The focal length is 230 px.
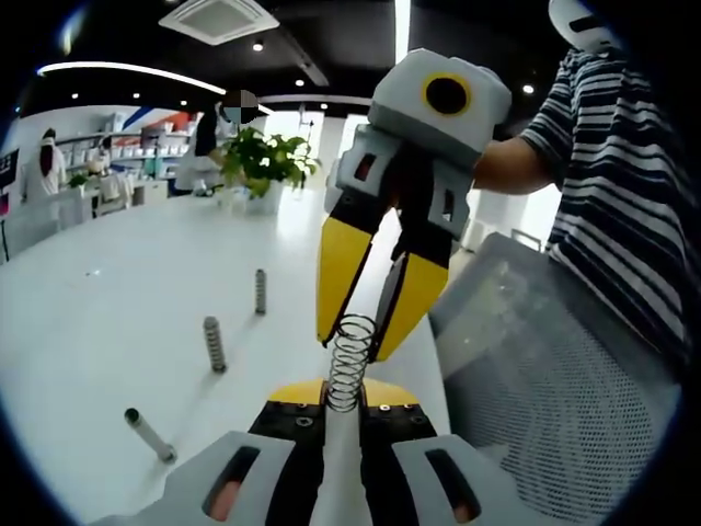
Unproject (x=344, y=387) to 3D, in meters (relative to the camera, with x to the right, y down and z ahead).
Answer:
(-0.001, 0.049, 0.089)

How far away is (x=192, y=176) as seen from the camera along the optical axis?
102.0cm

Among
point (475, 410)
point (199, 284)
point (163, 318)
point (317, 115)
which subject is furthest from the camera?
point (317, 115)

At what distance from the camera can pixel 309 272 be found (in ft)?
1.357

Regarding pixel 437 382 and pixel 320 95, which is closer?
pixel 437 382

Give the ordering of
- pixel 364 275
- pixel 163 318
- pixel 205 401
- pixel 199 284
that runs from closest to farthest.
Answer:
pixel 205 401
pixel 163 318
pixel 199 284
pixel 364 275

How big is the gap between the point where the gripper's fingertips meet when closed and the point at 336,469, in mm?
83

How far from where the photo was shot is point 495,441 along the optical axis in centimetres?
13.6

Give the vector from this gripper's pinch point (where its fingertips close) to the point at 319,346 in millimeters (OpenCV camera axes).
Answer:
(-34, 23, 128)

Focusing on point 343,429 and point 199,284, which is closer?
point 343,429

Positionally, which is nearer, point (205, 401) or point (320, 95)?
point (205, 401)

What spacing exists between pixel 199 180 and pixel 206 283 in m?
1.095

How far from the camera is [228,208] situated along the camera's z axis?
823mm

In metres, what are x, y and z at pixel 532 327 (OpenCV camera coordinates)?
(0.208, 0.062, 0.193)

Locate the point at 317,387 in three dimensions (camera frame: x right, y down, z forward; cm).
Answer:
(-1.3, 5.1, 9.4)

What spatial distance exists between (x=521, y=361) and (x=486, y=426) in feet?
0.262

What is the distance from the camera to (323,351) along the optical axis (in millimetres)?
240

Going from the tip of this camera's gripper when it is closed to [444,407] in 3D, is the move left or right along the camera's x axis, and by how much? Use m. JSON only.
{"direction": "right", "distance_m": 0.092}

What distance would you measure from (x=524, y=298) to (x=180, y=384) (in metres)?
0.379

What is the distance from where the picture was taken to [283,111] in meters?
4.468

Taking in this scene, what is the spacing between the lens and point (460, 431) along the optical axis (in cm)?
18.0

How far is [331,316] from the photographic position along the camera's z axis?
0.084m

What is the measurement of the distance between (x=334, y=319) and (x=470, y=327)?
27.1 centimetres

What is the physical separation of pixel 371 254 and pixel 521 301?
38.4 centimetres

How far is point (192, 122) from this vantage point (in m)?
3.486

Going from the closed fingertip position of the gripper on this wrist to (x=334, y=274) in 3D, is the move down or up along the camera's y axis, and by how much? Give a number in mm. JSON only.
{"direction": "up", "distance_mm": 58}

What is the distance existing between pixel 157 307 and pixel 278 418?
0.913 feet
